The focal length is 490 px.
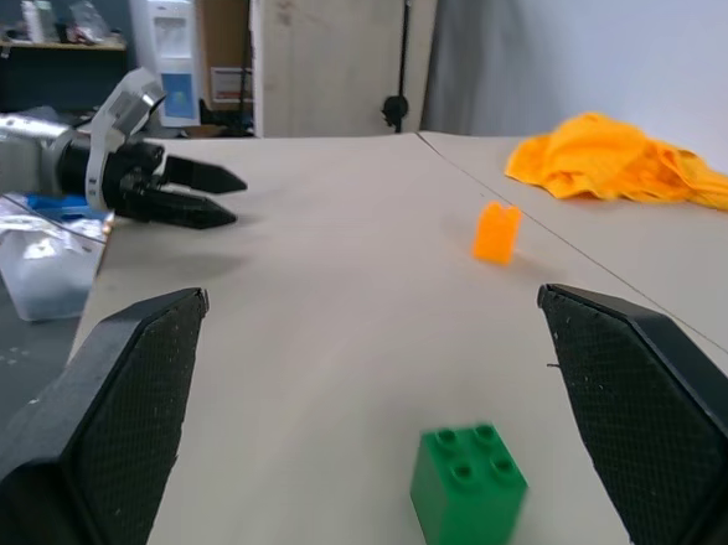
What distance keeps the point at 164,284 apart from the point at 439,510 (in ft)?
0.799

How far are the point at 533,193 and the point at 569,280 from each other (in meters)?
0.216

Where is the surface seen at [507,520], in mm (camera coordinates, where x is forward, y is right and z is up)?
(183, 54, -93)

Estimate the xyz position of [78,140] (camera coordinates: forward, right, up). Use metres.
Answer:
(0.377, -0.226, 0.105)

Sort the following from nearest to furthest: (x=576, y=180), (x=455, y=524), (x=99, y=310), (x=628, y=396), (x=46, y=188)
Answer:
(x=628, y=396) → (x=455, y=524) → (x=99, y=310) → (x=46, y=188) → (x=576, y=180)

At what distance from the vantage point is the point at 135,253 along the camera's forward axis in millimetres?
367

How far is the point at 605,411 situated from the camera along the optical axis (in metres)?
0.080

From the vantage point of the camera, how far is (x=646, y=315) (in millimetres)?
77

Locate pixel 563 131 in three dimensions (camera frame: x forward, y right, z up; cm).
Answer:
(63.6, 26.0, 18.4)

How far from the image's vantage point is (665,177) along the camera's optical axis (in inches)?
24.58

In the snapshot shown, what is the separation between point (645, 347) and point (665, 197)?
0.627 m

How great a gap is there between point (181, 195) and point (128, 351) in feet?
1.174

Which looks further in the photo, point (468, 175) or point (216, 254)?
point (468, 175)

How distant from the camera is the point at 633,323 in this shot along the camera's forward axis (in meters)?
0.076

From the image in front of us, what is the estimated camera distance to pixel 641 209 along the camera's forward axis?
1.849ft

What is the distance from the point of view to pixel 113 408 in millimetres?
63

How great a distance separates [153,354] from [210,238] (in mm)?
342

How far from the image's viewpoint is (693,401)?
63mm

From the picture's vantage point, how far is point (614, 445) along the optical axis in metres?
0.078

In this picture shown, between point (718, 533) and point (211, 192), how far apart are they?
44.4cm

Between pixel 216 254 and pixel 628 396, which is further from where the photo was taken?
pixel 216 254

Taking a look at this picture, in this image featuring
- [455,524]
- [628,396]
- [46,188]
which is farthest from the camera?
[46,188]

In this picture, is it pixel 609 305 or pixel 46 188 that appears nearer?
pixel 609 305
